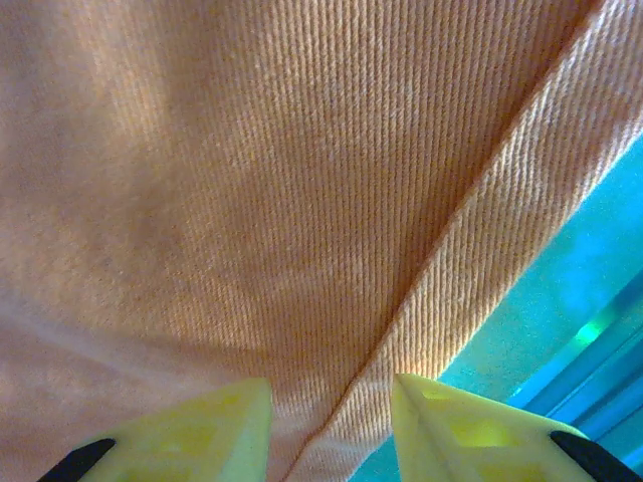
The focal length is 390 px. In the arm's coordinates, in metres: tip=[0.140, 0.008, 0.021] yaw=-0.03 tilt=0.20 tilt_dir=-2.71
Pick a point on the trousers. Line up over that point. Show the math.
Trousers: at (301, 202)
Going straight down, the gripper lands at: (339, 356)
Error right in the image ≈ -0.008 m
Error up in the image ≈ 0.042 m
Image right, in the arm's axes = (cos(yaw), sin(yaw)) = (cos(-0.03), sin(-0.03)) = (1.000, -0.030)
Image up, in the arm's axes = (-sin(yaw), cos(yaw)) = (0.030, 1.000)
Move = error right · image right + error up · image up = -0.008 · (1.000, -0.030) + 0.042 · (0.030, 1.000) = (-0.007, 0.042) m
New position = tip + move = (0.140, 0.008) + (-0.007, 0.042) = (0.133, 0.050) m
Distance to move = √((-0.007)² + 0.042²) = 0.043 m
Lined up before moving (within 0.02 m)? 0.043 ≥ 0.02, so no
